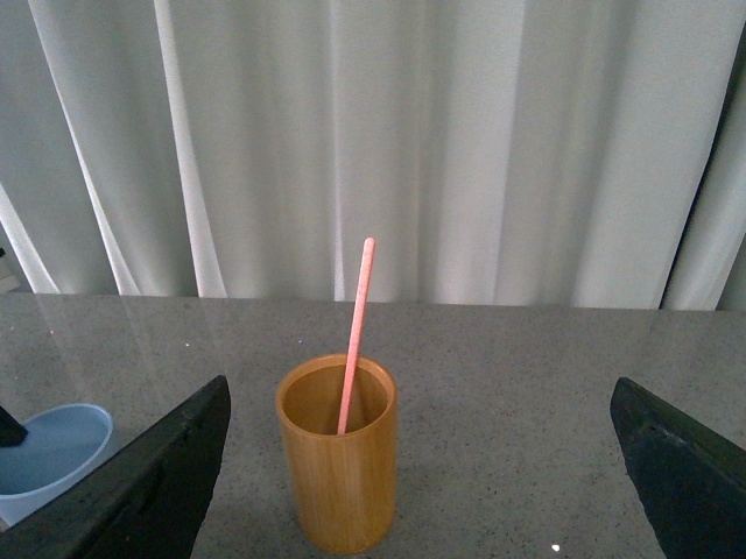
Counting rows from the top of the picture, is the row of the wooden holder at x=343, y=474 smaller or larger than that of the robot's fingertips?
Larger
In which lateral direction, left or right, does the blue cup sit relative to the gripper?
Left
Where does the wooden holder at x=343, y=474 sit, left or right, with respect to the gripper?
Left
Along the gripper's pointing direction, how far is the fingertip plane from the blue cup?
Roughly 6.4 inches
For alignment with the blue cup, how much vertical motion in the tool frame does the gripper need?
Down 8.0 inches
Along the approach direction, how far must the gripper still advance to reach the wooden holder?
Roughly 4.8 inches
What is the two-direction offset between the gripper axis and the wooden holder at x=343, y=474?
Left 1.1 inches, down 7.3 inches
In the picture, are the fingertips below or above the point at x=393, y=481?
Above
